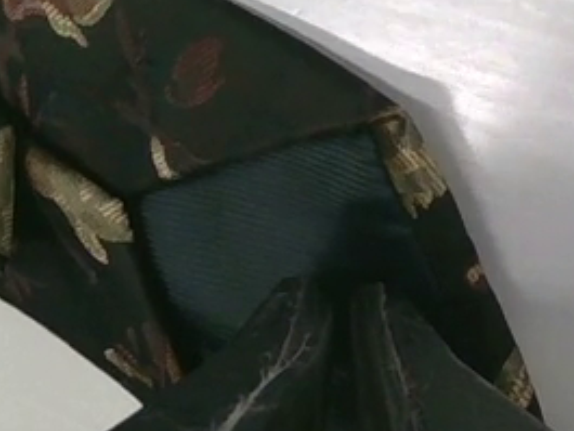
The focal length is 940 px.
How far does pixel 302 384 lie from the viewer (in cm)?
10.2

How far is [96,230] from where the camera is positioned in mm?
159

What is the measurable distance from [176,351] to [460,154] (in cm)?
5.8

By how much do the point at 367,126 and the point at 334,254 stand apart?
2.0 centimetres

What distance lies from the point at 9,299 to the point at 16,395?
0.088 ft

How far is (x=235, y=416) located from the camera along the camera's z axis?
0.291 ft

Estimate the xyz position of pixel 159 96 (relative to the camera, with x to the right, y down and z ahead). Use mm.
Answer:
(-20, -19, 149)

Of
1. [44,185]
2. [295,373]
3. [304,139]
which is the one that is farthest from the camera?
[44,185]

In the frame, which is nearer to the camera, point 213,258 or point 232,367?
point 232,367

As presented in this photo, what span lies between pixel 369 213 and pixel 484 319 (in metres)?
0.023

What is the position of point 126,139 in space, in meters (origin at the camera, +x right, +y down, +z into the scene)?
(-0.026, -0.012, 0.153)

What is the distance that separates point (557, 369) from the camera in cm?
14.1

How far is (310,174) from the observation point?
141 mm

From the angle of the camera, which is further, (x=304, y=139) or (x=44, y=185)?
(x=44, y=185)

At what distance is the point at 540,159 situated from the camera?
0.132 m

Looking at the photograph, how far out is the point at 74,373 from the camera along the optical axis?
0.189 metres

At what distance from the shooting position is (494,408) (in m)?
0.091

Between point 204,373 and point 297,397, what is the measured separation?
1.0cm

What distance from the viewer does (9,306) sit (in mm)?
192

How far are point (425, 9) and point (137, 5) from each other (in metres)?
0.046

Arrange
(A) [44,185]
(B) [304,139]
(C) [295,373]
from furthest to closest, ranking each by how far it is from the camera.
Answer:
(A) [44,185], (B) [304,139], (C) [295,373]

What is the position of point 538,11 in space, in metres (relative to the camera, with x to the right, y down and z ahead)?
(0.035, -0.028, 0.126)
